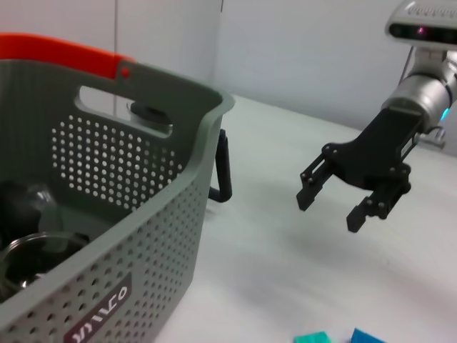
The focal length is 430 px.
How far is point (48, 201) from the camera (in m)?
0.42
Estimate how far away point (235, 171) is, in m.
0.66
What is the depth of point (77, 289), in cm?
22.4
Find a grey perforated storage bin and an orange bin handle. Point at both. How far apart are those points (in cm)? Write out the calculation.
Grey perforated storage bin: pixel (129, 185), depth ≈ 45.3 cm
Orange bin handle: pixel (38, 48), depth ≈ 42.6 cm
Gap in the image plane ≈ 15.7 cm
Depth gap = 45.3 - 42.6 = 2.7 cm
Straight-line distance = sqrt(gap in the image plane^2 + depth gap^2) = sqrt(15.7^2 + 2.7^2) = 15.9 cm
